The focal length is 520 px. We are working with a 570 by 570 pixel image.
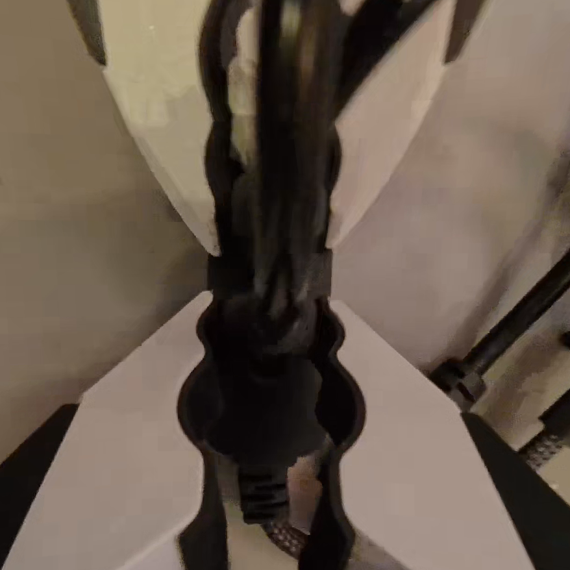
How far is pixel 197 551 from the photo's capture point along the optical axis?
0.066 metres

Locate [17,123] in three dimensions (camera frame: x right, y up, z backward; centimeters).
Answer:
(-8.9, 5.2, -17.9)

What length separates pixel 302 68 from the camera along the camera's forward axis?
0.222ft

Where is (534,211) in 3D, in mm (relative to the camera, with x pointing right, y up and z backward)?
(93, 25, -203)

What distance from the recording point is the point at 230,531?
174 mm

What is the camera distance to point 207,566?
75 millimetres

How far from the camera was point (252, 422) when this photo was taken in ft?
0.453

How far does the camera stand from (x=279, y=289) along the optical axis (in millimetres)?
96

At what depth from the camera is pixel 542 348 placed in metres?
0.198

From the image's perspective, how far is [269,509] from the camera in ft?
0.530

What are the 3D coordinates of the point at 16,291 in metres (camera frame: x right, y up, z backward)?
(-0.090, -0.003, -0.173)

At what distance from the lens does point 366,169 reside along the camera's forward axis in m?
0.135
